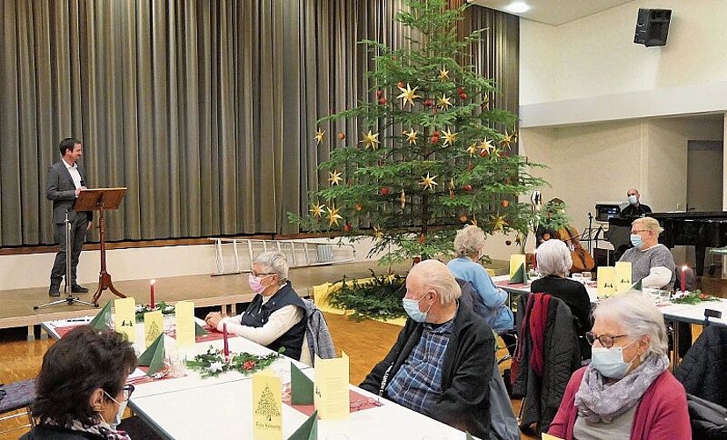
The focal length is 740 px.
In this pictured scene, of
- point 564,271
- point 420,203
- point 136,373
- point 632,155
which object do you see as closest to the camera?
point 136,373

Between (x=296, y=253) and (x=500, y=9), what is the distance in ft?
18.2

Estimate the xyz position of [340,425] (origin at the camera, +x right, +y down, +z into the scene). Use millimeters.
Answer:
(-75, 673, 2424)

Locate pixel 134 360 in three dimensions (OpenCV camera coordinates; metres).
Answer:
(-0.65, 0.40, 2.09)

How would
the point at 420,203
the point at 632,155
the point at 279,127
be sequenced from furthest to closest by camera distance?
the point at 632,155 > the point at 279,127 > the point at 420,203

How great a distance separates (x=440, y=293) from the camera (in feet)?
9.91

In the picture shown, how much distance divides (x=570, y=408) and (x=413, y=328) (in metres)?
0.83

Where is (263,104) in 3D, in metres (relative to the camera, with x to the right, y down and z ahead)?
(-1.35, -1.56, 9.98)

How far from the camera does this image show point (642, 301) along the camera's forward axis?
8.14 feet

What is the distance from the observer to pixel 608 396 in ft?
7.86

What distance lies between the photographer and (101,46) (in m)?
8.71

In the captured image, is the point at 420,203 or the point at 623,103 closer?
the point at 420,203

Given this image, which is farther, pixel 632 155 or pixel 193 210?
pixel 632 155

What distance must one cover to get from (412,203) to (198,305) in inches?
104

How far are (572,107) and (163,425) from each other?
446 inches

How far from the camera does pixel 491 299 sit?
15.8ft

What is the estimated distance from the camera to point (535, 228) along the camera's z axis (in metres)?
8.92

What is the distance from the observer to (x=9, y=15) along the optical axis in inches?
318

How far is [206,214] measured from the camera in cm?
965

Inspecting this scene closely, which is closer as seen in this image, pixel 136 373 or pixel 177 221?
pixel 136 373

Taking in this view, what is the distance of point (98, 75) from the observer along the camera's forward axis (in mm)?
8727

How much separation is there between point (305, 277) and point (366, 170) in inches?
88.4

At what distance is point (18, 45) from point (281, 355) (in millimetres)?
6463
